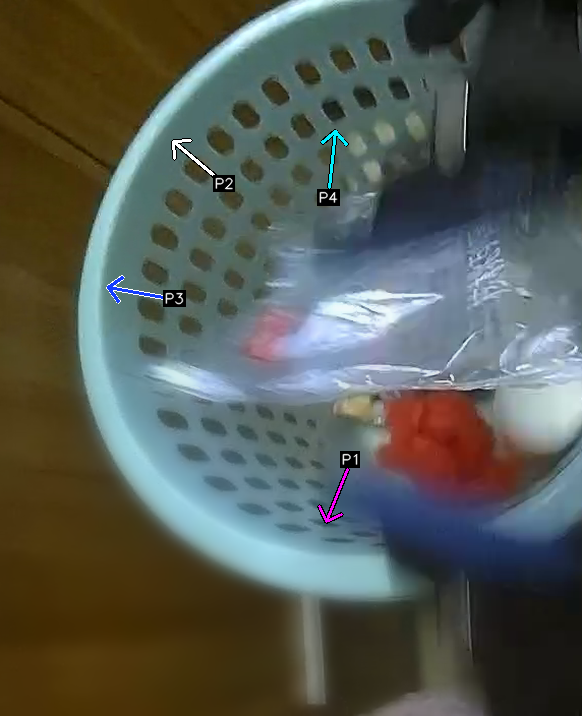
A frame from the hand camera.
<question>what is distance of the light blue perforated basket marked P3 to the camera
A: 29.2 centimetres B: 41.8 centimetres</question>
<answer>A</answer>
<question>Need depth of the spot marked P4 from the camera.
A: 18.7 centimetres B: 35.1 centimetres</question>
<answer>B</answer>
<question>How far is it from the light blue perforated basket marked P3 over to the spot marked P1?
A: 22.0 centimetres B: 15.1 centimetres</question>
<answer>B</answer>
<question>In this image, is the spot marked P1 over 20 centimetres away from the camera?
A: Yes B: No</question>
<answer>A</answer>
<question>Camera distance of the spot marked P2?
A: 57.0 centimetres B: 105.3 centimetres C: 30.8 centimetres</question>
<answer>C</answer>
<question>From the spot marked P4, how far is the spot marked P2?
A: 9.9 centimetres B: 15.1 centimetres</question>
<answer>A</answer>
